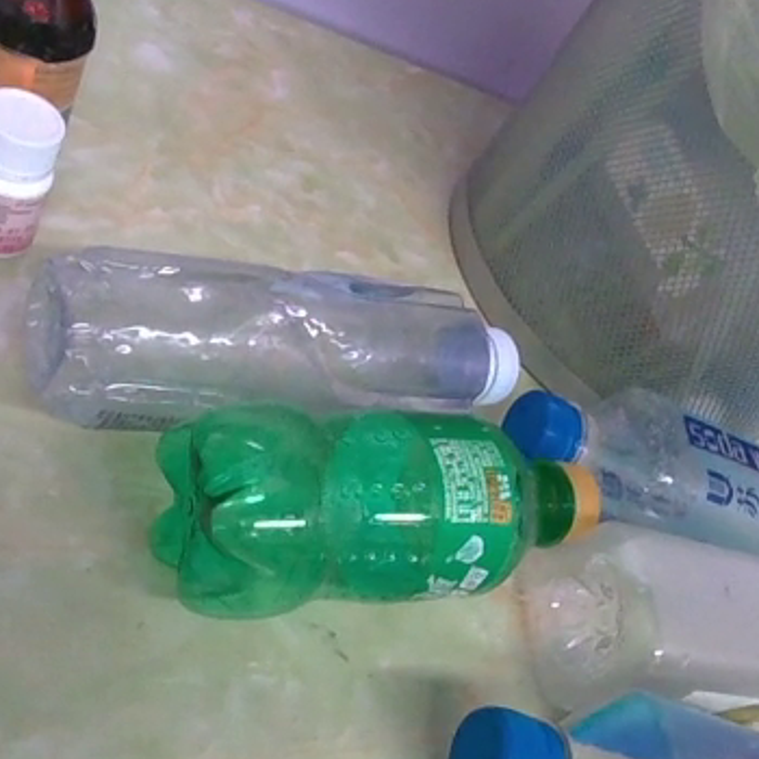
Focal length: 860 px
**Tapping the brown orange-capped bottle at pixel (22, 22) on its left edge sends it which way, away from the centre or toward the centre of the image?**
toward the centre

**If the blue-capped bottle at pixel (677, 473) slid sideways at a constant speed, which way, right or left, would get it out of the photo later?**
left

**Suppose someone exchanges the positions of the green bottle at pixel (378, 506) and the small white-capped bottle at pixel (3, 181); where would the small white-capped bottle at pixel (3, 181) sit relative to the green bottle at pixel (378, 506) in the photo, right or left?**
right

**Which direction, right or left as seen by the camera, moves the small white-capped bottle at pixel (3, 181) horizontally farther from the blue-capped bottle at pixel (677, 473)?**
left

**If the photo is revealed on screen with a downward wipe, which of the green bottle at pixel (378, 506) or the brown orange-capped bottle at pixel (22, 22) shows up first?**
the brown orange-capped bottle

